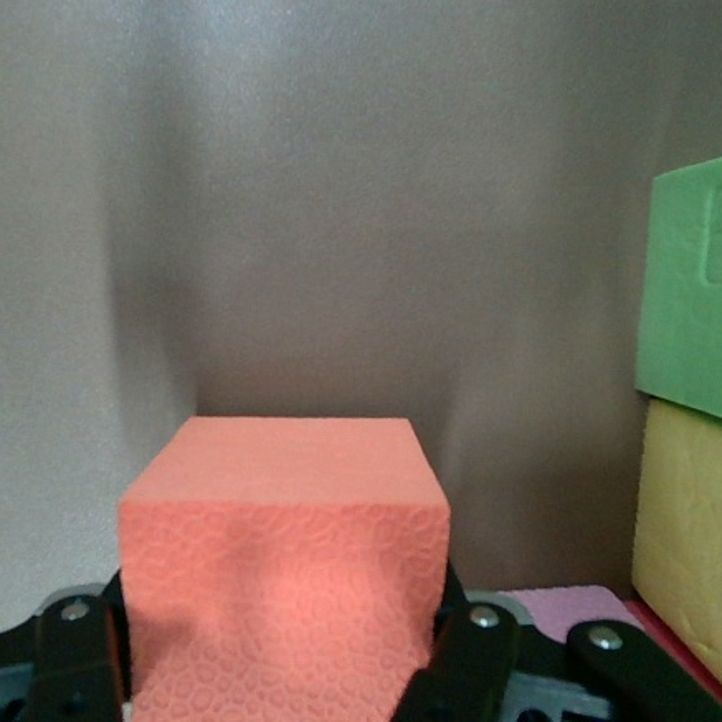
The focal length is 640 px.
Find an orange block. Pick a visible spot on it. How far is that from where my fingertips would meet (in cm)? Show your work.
Where the fingertips would meet: at (293, 574), depth ≈ 16.4 cm
Orange block: at (283, 541), depth ≈ 11.4 cm
Forward = object depth - fingertip depth = 11.4 - 16.4 = -5.0 cm
Right of the fingertips ≈ 0.1 cm
Down from the fingertips ≈ -2.5 cm
Straight-line distance = √(forward² + right² + down²) = √((-5.0)² + 0.1² + (-2.5)²) = 5.6 cm
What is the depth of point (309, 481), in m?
0.12
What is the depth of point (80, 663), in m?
0.10
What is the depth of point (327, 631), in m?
0.12
